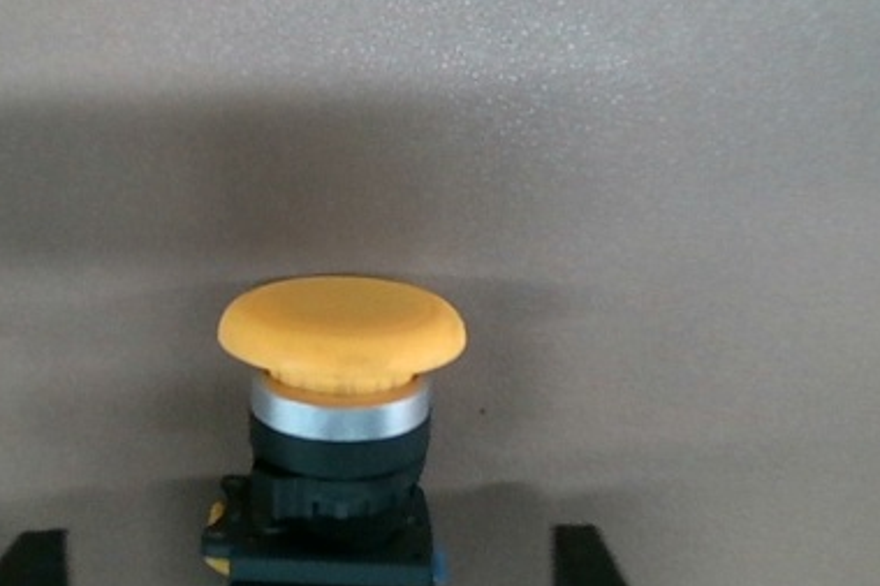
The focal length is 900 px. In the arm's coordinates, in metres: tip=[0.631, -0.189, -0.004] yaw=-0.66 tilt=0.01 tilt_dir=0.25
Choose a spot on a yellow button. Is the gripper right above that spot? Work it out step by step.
Yellow button: at (341, 455)
Where the gripper would land: (310, 549)
Offset right in the picture ≈ 0.006 m
Offset up in the picture ≈ 0.026 m
Picture right, in the arm's axes = (cos(yaw), sin(yaw)) = (cos(-0.66), sin(-0.66)) = (0.790, -0.613)
Picture up, in the arm's axes = (-sin(yaw), cos(yaw)) = (0.613, 0.790)
Move = offset right * picture right + offset up * picture up = 0.006 * (0.790, -0.613) + 0.026 * (0.613, 0.790) = (0.021, 0.017) m
New position = tip + move = (0.631, -0.189) + (0.021, 0.017) = (0.652, -0.172) m
Length of the move = sqrt(0.021^2 + 0.017^2) = 0.027 m
Lined up (within 0.02 m)? 0.027 >= 0.02, so no
